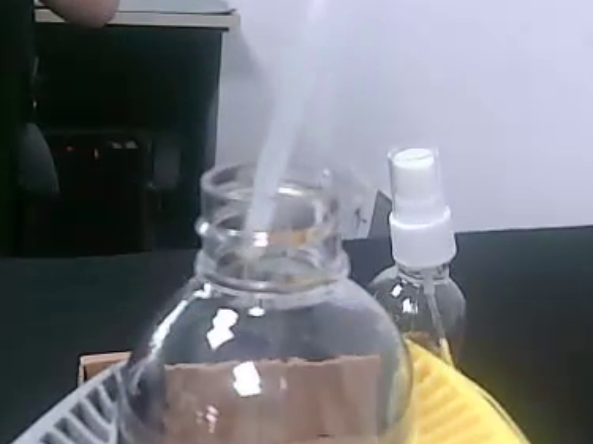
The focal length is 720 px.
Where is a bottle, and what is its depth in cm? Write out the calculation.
Location: (266, 391)
Endpoints: (120, 398), (408, 398)
Size in pixels = 408 − 120 = 288 px
Real size ≈ 4.1 cm
Depth = focal length × real size / size in pixels = 720 × 4.1 / 288 = 10.2 cm
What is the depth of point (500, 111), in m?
1.068
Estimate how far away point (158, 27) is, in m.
1.587
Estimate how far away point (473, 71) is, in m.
1.113
